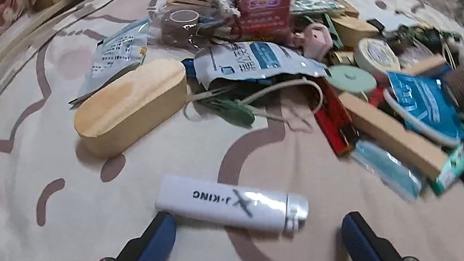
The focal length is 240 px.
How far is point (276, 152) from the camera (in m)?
0.14
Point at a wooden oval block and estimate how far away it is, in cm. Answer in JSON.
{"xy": [137, 102], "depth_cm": 12.6}
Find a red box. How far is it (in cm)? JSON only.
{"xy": [264, 7], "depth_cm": 19.2}
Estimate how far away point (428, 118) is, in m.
0.14
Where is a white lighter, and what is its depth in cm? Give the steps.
Position in the image: (196, 199)
Edge pixels: (229, 225), (235, 185)
Apparent size = √((235 - 229)² + (225 - 185)²) = 40 px
Physical size ≈ 2.0 cm
Depth = focal length × physical size / apparent size = 240 × 2.0 / 40 = 12.0 cm
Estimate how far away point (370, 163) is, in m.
0.15
